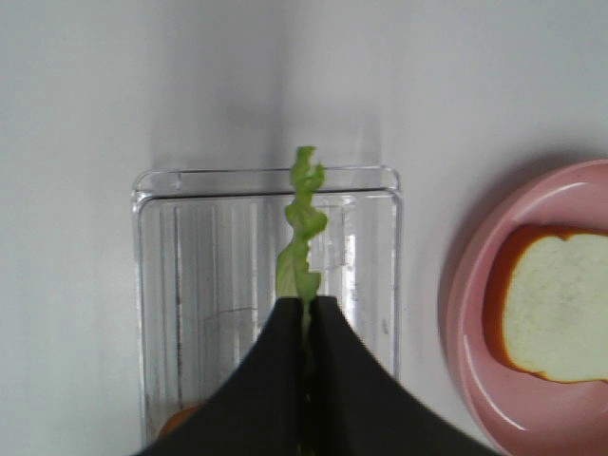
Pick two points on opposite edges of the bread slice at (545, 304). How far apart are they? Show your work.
Physical size ~ 10.0 cm
Edges: (545, 226), (545, 378)
Size in pixels = 378 - 226 = 152 px
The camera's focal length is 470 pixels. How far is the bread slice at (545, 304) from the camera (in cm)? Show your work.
Distance = focal length * physical size / size in pixels = 470 * 10.0 / 152 = 30.9 cm
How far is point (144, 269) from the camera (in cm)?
26.5
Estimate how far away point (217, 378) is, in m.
0.281
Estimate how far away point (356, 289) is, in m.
0.296
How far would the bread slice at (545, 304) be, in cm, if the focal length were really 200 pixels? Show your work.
Distance = focal length * physical size / size in pixels = 200 * 10.0 / 152 = 13.2 cm
